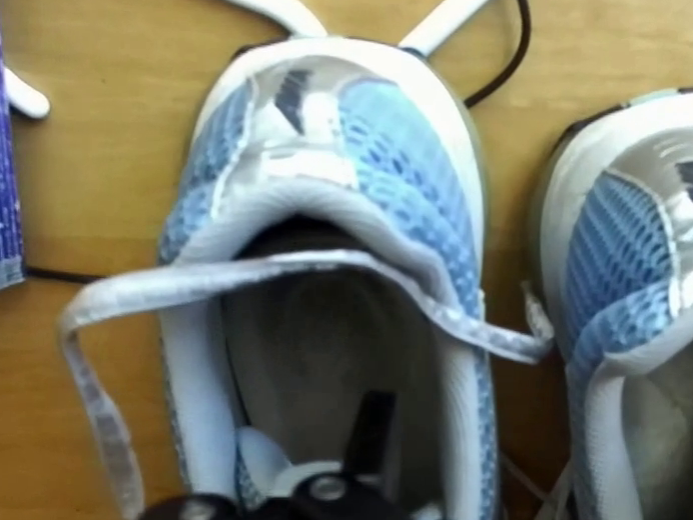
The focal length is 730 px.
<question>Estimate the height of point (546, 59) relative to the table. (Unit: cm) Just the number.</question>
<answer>0.0</answer>
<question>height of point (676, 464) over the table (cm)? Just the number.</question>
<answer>5.6</answer>
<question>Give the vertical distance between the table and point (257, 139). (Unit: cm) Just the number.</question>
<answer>9.1</answer>
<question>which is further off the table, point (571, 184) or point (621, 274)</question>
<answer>point (621, 274)</answer>
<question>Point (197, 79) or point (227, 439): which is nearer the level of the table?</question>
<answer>point (197, 79)</answer>
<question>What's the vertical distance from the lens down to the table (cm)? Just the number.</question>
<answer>22.8</answer>
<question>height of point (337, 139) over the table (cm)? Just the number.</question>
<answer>9.0</answer>
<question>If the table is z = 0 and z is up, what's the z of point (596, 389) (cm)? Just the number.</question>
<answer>8.8</answer>
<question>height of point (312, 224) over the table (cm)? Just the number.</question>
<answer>10.0</answer>
